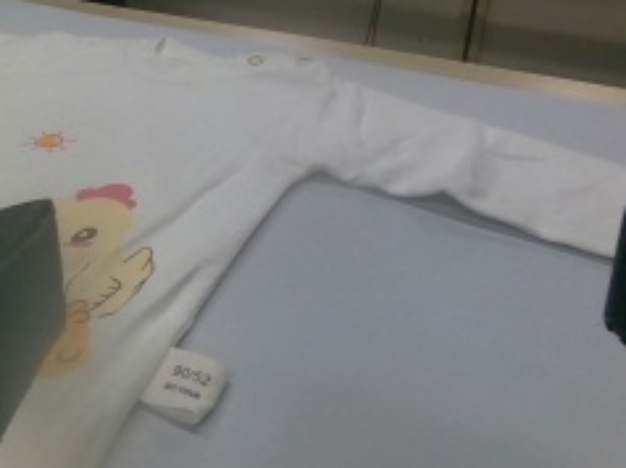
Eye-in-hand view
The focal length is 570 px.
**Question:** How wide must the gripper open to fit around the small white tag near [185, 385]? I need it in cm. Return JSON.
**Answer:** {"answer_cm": 2.2}

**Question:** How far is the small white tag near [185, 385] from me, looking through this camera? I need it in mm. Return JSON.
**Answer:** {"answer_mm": 183}

